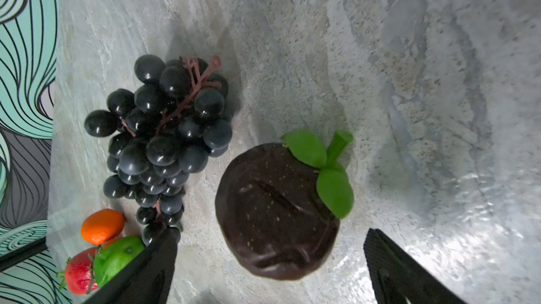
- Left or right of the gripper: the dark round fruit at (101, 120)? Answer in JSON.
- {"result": "left"}
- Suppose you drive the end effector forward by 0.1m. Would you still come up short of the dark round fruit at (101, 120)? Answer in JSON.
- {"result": false}
